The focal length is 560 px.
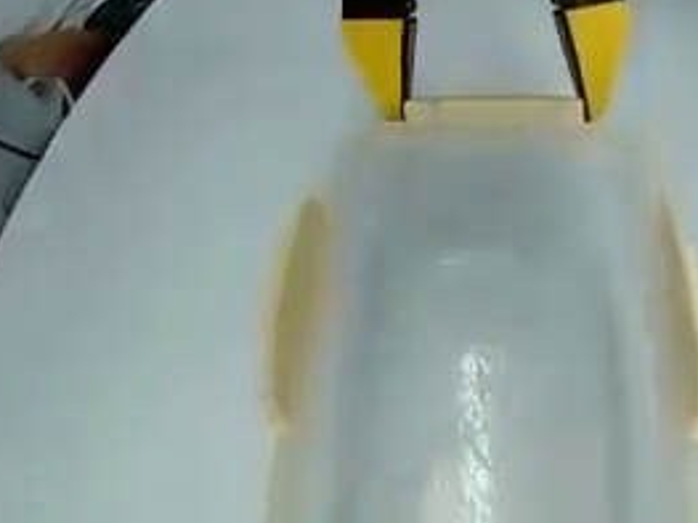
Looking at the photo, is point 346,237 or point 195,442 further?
point 346,237

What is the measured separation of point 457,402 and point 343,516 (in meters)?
0.062

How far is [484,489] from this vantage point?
18.2 cm

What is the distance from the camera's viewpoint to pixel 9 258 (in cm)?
32.7

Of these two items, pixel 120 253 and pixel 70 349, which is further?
pixel 120 253

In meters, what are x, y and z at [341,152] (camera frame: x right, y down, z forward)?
(-0.006, -0.062, 0.316)

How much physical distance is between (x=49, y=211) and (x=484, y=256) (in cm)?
28.7

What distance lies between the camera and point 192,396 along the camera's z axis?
0.232 meters

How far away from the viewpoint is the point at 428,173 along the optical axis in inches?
11.44

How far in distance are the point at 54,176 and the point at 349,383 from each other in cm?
29.1

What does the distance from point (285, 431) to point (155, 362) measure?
0.253ft

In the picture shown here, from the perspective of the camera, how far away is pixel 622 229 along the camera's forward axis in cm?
25.1

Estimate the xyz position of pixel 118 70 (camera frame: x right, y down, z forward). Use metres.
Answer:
(-0.212, -0.182, 0.459)

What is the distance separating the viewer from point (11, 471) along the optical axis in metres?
0.228

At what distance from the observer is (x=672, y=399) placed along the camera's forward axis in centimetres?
19.0

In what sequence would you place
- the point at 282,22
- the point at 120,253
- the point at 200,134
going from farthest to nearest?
the point at 282,22 → the point at 200,134 → the point at 120,253

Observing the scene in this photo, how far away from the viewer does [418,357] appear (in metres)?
0.222

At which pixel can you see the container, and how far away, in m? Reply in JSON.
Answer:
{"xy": [487, 418], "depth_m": 0.199}
